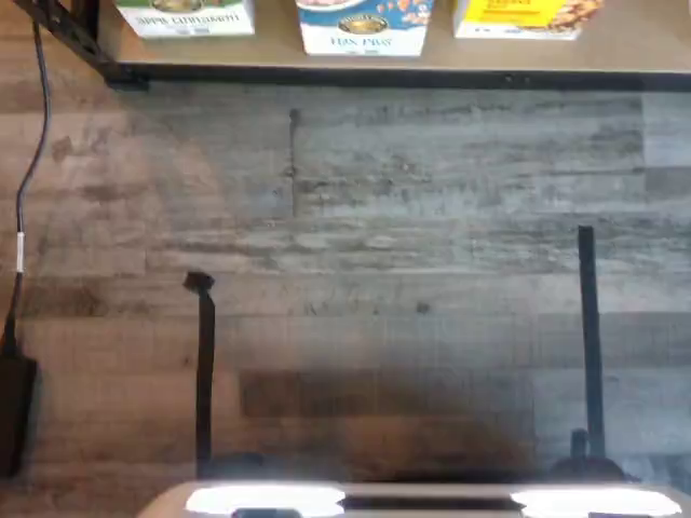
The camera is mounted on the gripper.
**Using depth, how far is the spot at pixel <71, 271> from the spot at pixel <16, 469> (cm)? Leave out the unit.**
24.4

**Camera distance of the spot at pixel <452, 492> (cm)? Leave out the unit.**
51.9

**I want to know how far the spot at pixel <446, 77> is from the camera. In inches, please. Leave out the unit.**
29.1

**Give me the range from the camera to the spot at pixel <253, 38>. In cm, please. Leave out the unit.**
71.1

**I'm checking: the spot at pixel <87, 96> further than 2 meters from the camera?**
No.

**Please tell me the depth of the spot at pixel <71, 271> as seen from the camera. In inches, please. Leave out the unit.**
31.2

